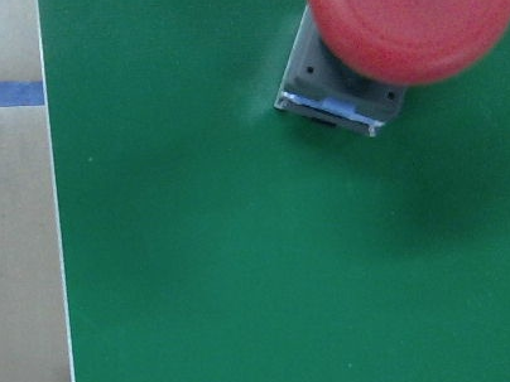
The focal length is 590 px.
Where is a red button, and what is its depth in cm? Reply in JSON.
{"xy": [403, 24], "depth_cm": 11.8}
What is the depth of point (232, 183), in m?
0.178
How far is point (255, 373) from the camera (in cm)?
18.6
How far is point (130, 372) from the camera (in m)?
0.185
